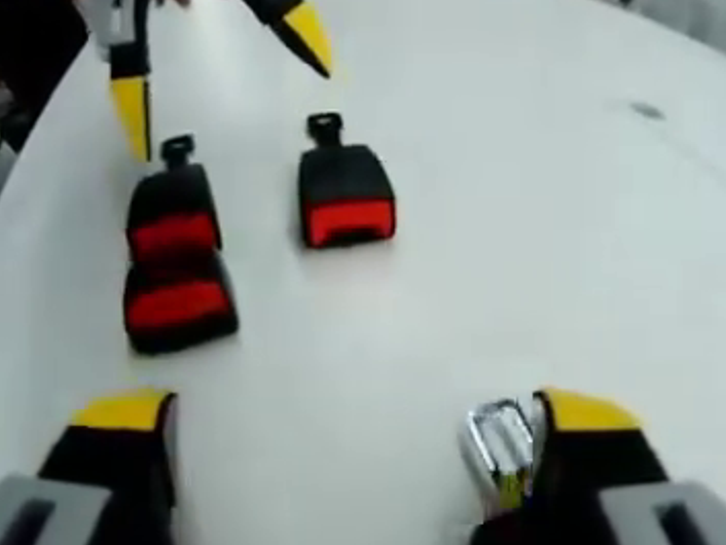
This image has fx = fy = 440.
[request] From this vantage point, how far off is the spot at <42, 519> (centimetres)? Number only.
[reply] 5.0
[request] Please estimate how far the spot at <42, 519> lies from the spot at <155, 422>. I need it in centimetres. Number only.
[reply] 4.5
[request] Let me know the depth of the spot at <120, 227>. I need it in centimetres. Number only.
[reply] 24.5
[request] What's the camera's distance to the spot at <48, 120> (centimetres)? Number only.
[reply] 37.4
[request] In the actual world, the spot at <48, 120> is how far from the spot at <107, 42> (centimetres)? Number only.
[reply] 27.8
[request] Give the depth of the spot at <107, 42> relative to the camera. I need it in centimetres. Number only.
[reply] 19.2
[request] Is the spot at <155, 422> set back farther from the camera than the spot at <576, 305>?
[reply] No
[request] Give me the range from the camera to the spot at <560, 46>. I need it in centimetres. Number only.
[reply] 49.8
